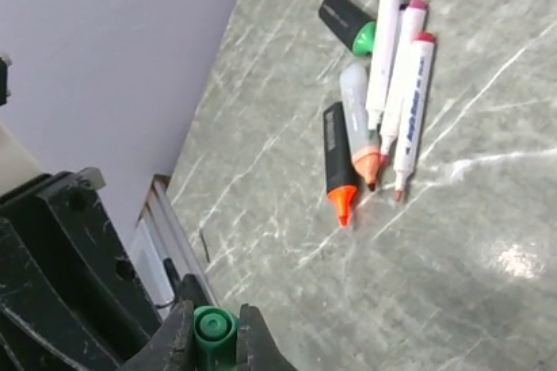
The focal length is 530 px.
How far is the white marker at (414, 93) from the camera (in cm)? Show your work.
Real size ≈ 11.3 cm
Edge pixels: (397, 201), (424, 32)
Apparent size = √((424 - 397)² + (201 - 32)²) = 171 px
Depth = focal length · real size / apparent size = 530 · 11.3 / 171 = 35.0 cm
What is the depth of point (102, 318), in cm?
21.4
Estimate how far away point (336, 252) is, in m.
0.417
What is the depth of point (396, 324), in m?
0.358
